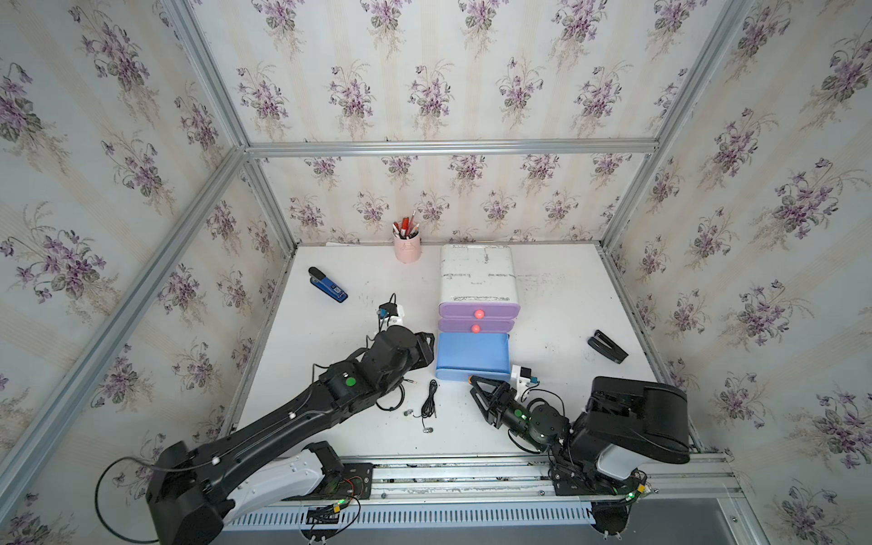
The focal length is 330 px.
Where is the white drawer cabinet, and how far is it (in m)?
(469, 272), 0.850 m
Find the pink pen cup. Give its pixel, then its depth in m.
(408, 251), 1.136 m
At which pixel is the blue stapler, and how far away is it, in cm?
(318, 279), 107.2 cm
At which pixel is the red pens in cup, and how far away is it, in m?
(404, 230), 1.136 m
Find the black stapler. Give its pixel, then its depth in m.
(600, 341), 0.953 m
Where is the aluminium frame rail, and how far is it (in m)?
(404, 148), 0.969 m
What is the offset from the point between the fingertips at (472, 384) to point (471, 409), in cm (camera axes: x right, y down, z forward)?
0.4, 8.2, 5.6
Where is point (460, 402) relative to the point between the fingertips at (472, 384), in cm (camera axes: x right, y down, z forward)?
-2.3, 7.1, 7.2
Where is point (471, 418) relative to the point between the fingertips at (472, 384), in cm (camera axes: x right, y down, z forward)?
0.2, 10.1, 4.5
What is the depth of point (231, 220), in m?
0.932
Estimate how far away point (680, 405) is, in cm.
47.1
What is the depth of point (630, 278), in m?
1.155
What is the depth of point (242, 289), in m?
0.981
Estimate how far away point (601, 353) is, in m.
0.948
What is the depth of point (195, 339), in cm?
79.3
